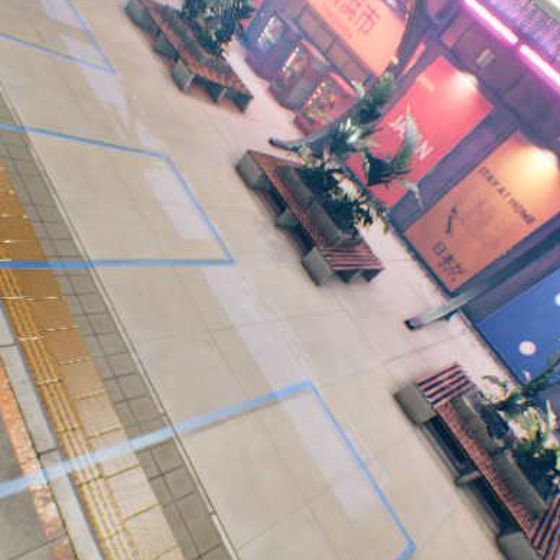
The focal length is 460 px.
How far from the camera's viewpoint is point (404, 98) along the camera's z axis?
16.9 metres

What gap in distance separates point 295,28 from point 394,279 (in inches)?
445

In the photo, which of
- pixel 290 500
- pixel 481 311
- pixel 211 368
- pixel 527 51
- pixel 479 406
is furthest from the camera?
pixel 481 311

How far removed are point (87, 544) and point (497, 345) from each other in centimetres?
1397

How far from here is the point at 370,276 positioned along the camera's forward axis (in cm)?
1288

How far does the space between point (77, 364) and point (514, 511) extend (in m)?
8.20

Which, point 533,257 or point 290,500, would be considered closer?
point 290,500

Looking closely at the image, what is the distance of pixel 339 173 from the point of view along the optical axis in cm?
1101

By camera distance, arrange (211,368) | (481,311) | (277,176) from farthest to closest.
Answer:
(481,311), (277,176), (211,368)

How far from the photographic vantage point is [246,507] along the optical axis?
5644 mm

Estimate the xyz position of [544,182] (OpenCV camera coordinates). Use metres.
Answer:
(7.43, -2.66, 14.49)

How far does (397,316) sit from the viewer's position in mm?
12730

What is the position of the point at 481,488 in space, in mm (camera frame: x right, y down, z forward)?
(4075, 4314, 9544)

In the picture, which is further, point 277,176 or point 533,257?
point 533,257

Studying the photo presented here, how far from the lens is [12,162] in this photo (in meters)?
7.17

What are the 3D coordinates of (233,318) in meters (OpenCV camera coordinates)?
(-0.86, 0.70, 8.10)

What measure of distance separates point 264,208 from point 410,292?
18.1 ft

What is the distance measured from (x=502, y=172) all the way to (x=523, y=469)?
29.9 ft

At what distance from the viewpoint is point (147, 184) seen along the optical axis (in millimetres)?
9219

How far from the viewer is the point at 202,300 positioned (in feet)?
25.9

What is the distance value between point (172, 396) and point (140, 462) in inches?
43.9

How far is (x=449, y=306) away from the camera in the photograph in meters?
13.7

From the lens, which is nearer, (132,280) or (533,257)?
(132,280)
